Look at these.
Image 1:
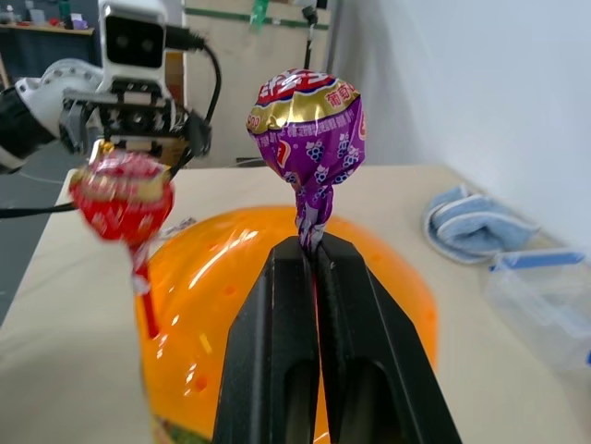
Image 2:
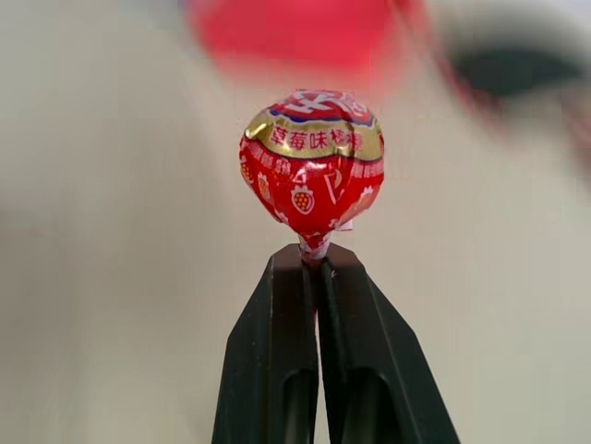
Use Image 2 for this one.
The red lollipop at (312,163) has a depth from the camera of 7.0 cm.
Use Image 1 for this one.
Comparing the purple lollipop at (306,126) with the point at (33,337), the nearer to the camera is the purple lollipop at (306,126).
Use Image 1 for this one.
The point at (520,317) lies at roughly 42.1 cm from the camera.
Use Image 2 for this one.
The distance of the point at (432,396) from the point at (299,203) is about 4.0 cm.
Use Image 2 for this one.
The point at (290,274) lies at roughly 7.7 cm from the camera.
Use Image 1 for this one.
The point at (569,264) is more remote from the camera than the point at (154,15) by 30.0 cm.
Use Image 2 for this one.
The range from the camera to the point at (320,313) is 7.7 cm.
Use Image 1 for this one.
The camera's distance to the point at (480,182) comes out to 76.4 cm.
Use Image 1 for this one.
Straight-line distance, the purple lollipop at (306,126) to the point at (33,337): 43.1 cm.
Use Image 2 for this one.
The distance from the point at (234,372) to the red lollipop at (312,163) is 4.0 cm.
